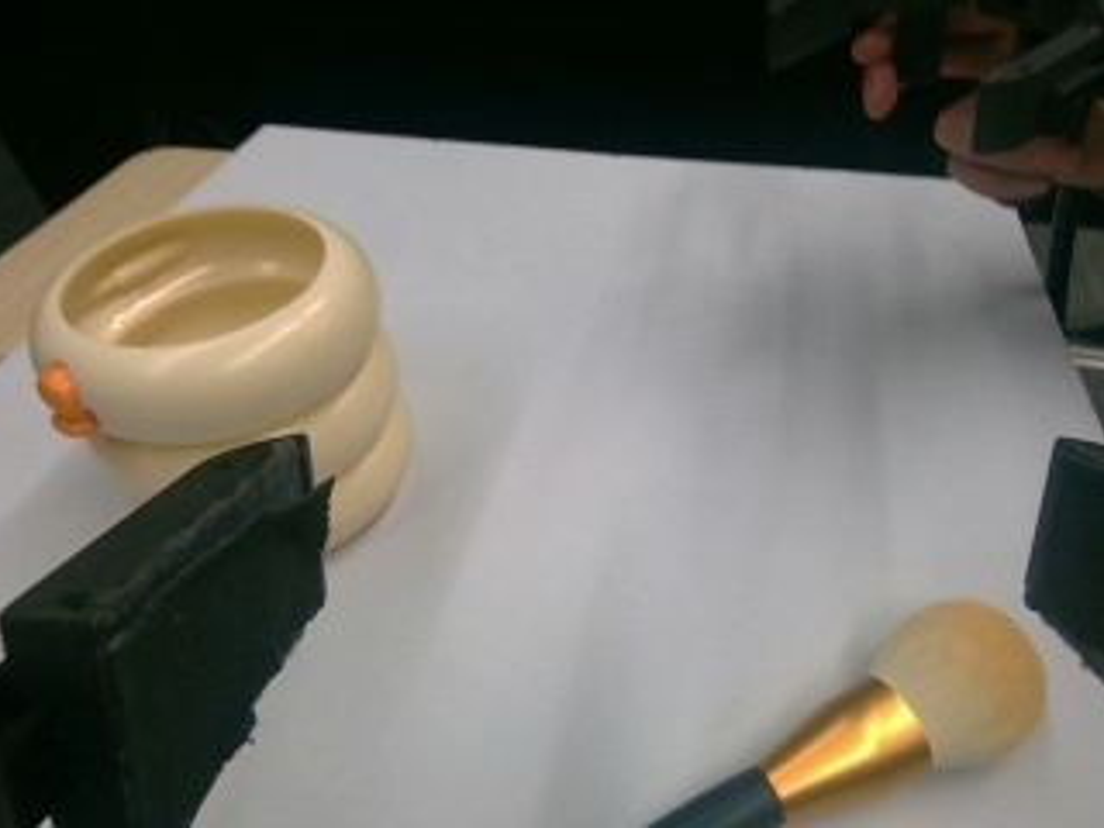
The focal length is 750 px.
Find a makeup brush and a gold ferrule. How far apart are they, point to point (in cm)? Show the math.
Makeup brush: pixel (943, 708), depth ≈ 21.1 cm
Gold ferrule: pixel (857, 750), depth ≈ 20.9 cm
Gap across the image ≈ 2.7 cm
Depth gap = 21.1 − 20.9 = 0.2 cm
Total distance = √(gap across the image² + depth gap²) = √(2.7² + 0.2²) = 2.7 cm
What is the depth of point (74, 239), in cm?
46.2
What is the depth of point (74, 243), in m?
0.457
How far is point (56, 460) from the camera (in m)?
0.307
